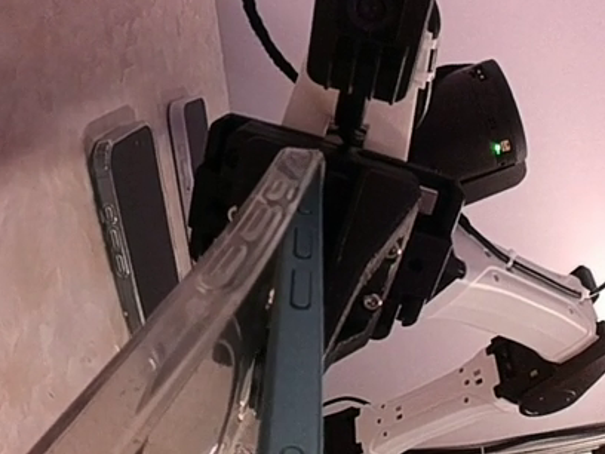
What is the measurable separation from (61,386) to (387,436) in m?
0.477

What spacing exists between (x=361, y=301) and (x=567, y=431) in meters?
0.930

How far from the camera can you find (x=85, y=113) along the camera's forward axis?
24.3cm

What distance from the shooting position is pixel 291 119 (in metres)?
0.203

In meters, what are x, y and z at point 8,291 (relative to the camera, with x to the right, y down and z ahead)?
(-0.107, 0.024, 0.170)

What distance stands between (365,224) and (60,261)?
0.439 feet

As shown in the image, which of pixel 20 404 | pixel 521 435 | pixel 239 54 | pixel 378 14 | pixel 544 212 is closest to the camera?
pixel 378 14

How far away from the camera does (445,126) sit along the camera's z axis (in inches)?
10.27

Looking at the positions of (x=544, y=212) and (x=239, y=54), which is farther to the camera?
(x=544, y=212)

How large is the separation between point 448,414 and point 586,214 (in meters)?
0.392

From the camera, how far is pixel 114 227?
255 mm

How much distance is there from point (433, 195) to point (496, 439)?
2.811 ft

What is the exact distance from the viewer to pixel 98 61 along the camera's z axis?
0.259 m

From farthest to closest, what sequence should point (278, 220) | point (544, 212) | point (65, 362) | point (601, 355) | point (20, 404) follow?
point (544, 212) → point (601, 355) → point (65, 362) → point (20, 404) → point (278, 220)

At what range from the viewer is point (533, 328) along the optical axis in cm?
44.2

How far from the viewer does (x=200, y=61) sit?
486 millimetres

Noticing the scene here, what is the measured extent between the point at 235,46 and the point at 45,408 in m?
0.534

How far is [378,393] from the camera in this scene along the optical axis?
2.787 ft

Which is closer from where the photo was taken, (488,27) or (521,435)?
(488,27)

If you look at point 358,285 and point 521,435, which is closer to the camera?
point 358,285

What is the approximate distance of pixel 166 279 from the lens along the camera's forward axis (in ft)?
1.051

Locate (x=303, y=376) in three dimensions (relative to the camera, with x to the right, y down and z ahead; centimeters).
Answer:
(0.0, 2.6, 9.1)

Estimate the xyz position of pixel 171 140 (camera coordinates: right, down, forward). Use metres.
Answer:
(-0.098, -0.065, 0.383)
